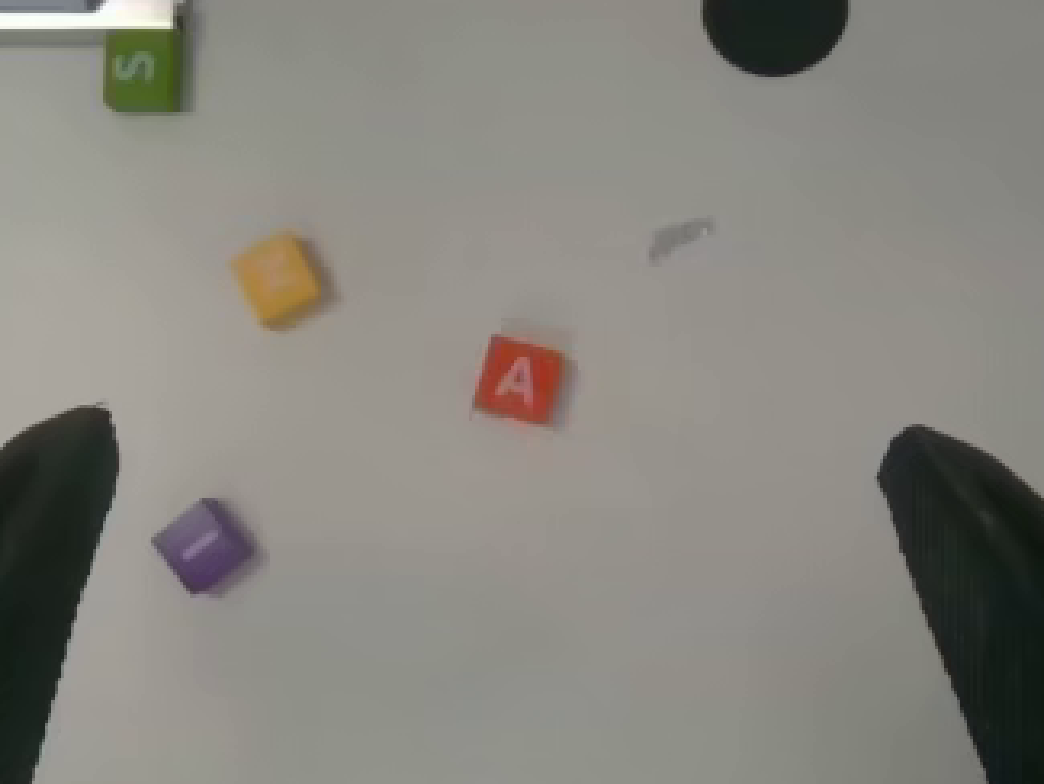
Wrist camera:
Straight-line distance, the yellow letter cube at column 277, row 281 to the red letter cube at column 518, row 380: 10.8 cm.
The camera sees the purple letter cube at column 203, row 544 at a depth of 43.3 cm.
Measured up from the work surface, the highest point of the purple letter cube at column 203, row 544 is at 1.6 cm.
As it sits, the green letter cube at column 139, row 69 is 1.7 cm tall.
